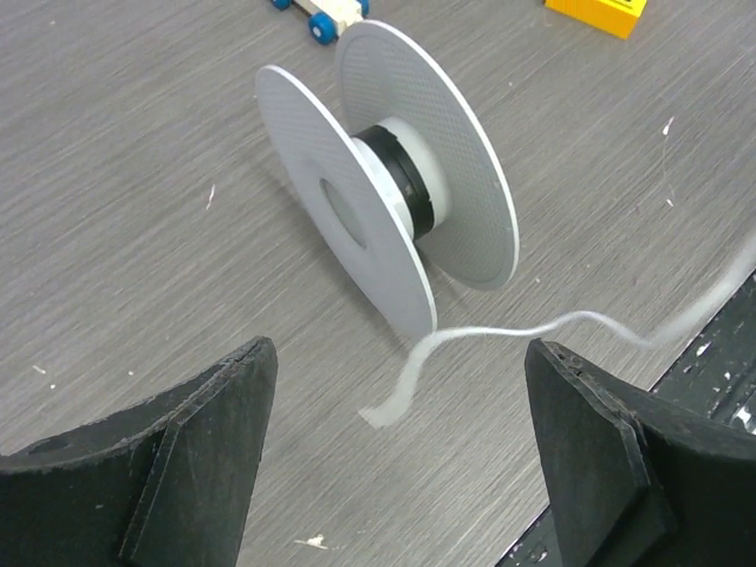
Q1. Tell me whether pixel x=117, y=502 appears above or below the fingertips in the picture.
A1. below

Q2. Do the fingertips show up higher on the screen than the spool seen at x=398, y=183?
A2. no

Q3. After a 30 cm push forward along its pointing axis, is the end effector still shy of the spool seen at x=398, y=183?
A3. no

